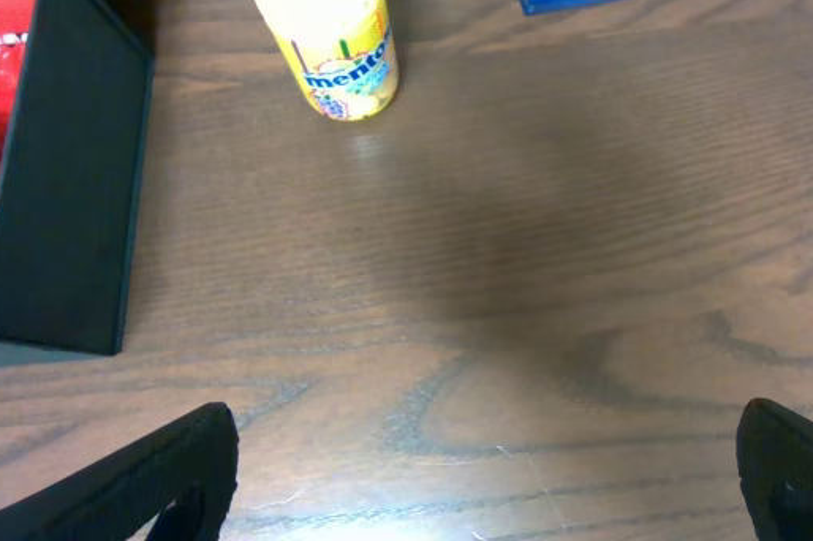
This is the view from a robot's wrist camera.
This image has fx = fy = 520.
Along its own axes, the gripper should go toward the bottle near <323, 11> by 68 mm left and 75 mm up.
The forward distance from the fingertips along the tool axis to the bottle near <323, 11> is 169 mm.
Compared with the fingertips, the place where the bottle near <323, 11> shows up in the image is higher.
